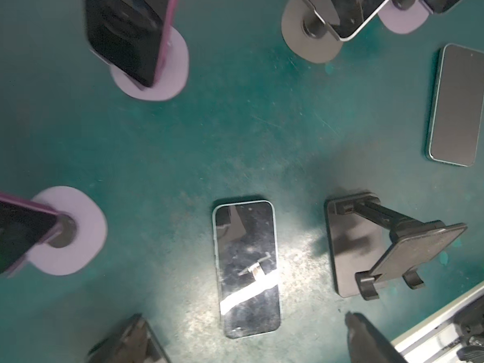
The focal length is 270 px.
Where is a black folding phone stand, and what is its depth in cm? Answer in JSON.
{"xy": [356, 215], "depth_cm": 33.6}
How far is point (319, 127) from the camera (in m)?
0.337
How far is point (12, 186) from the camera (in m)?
0.280
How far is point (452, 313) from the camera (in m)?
0.370
